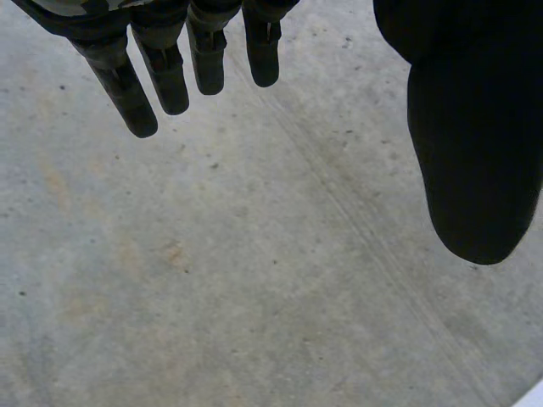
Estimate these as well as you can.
(1) What depth does the camera see the point at (363, 307) at? Roughly is fine. Answer in a sentence.
Solution: From the lens, the point at (363, 307) is about 45 centimetres away.
(2) Nearer to camera: the point at (53, 130), or the point at (310, 374)? Answer in a sentence.
Solution: Checking the point at (53, 130) against the point at (310, 374), the one with less depth is the point at (310, 374).
(3) What is the depth value of the point at (64, 279)? Roughly is fine. Answer in a sentence.
Solution: The estimated depth of the point at (64, 279) from the camera is 45 centimetres.
(4) Estimate how far from the lens the point at (386, 224) is. Roughly is fine. Answer in a sentence.
Solution: The distance from the camera to the point at (386, 224) is 49 centimetres.
(5) Given 22 centimetres, is the point at (271, 372) nearer the camera than that? Yes or no?
Solution: no
